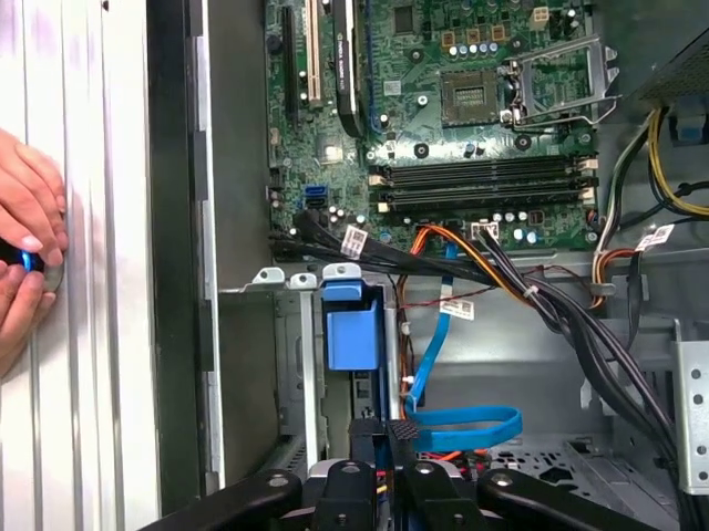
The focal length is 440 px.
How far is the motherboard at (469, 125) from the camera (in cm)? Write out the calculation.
Actual size ~ 24.7 cm
Endpoints: (269, 125), (593, 125)
Apparent size = 593 - 269 = 324 px
Distance from the camera = focal length * actual size / apparent size = 440 * 24.7 / 324 = 33.5 cm
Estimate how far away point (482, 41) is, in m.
0.333
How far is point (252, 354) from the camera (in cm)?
29.5
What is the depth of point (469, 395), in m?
0.347
